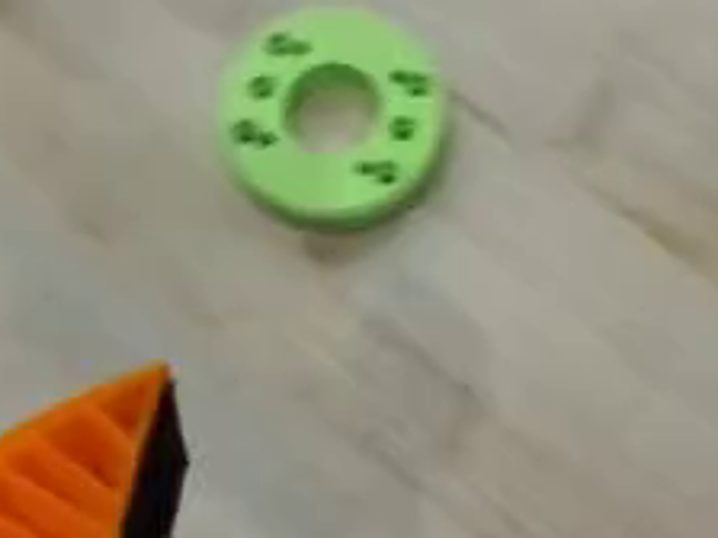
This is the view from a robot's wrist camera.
What is the depth value of the green disc (inches)?
17.6 inches
How much jaw opening does the green disc require (inches)?
3.4 inches
